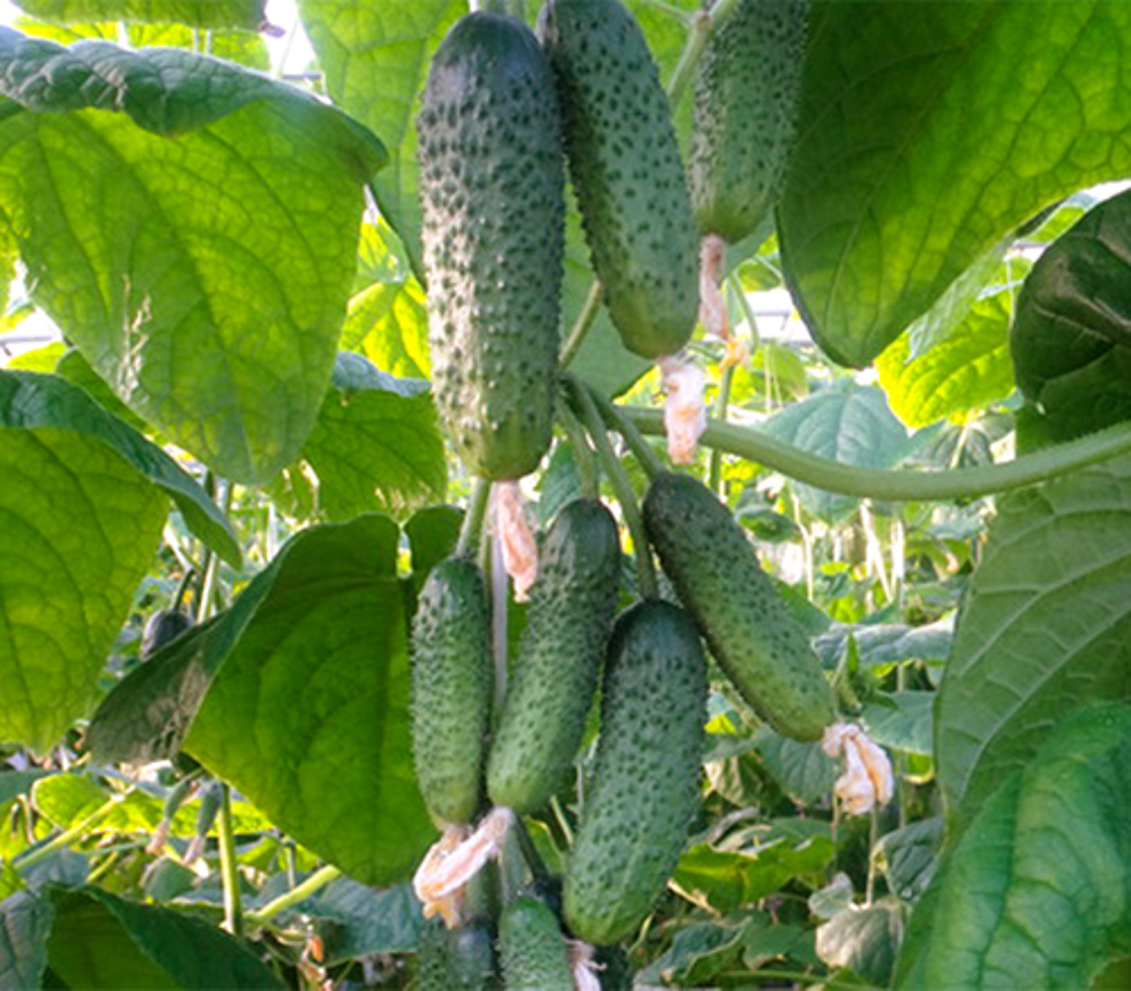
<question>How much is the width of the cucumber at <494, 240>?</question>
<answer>1.2 inches</answer>
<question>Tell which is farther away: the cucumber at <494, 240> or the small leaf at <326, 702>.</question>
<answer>The small leaf</answer>
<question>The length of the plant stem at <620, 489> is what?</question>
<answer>2.2 inches</answer>
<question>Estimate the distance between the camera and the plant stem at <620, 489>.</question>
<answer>21.7 inches</answer>
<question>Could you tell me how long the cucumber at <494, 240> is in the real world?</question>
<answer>4.0 inches</answer>
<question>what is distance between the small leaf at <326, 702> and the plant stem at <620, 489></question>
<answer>8.1 inches</answer>
